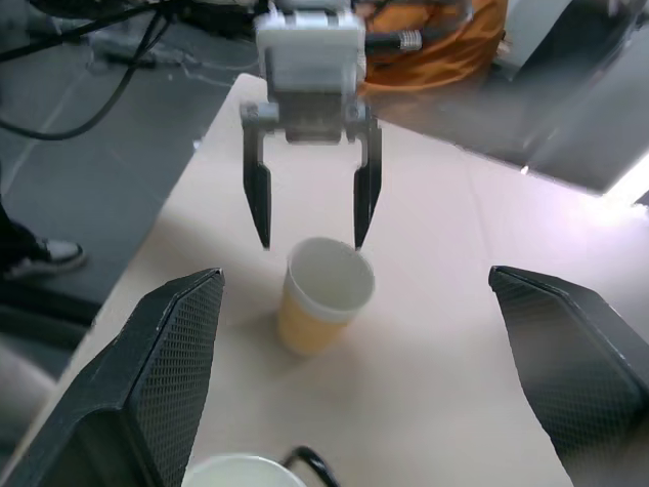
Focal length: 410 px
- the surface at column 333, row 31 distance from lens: 0.190 metres
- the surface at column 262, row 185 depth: 0.251 metres
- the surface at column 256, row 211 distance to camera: 0.262 metres
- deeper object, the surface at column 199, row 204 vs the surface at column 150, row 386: The surface at column 199, row 204
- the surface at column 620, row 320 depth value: 0.070 metres
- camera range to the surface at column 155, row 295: 0.077 metres
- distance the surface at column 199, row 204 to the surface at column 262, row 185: 0.219 metres
